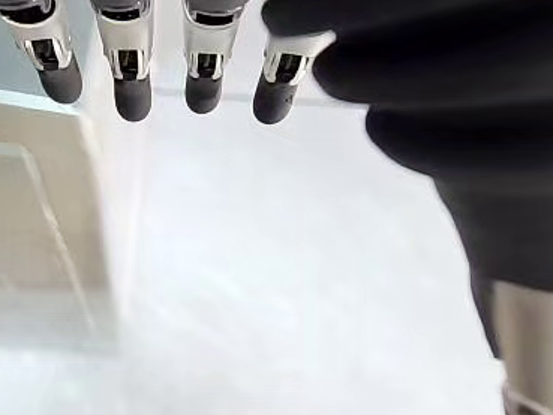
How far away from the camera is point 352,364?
2.228ft

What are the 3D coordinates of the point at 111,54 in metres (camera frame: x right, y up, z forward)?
(-0.059, 0.055, 0.152)

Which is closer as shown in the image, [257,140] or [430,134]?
[430,134]

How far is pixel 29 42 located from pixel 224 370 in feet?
1.901

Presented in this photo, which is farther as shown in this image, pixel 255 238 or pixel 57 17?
pixel 255 238

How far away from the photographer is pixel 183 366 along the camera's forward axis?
62.2cm

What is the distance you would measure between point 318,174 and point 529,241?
734mm

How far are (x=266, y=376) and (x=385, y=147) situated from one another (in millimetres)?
609

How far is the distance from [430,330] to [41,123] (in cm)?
67.7

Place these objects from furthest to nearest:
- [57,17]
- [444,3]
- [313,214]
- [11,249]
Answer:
[313,214], [11,249], [57,17], [444,3]

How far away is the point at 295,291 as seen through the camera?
70.7cm

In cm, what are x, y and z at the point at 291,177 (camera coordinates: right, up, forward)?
(2.3, 5.3, 79.7)

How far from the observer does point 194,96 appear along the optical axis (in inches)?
7.83

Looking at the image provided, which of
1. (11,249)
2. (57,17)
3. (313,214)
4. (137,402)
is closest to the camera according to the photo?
(57,17)

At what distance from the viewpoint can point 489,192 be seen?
72 millimetres

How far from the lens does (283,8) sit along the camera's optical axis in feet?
0.233

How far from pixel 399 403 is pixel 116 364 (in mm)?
385

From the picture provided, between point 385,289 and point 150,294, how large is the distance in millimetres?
358

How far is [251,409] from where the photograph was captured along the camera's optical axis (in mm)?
621

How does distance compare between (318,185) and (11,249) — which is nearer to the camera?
(11,249)

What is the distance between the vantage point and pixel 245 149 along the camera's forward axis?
0.805m

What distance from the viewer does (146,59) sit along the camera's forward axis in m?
0.161

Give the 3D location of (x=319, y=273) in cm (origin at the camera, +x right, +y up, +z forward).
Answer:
(6.3, -10.1, 73.1)
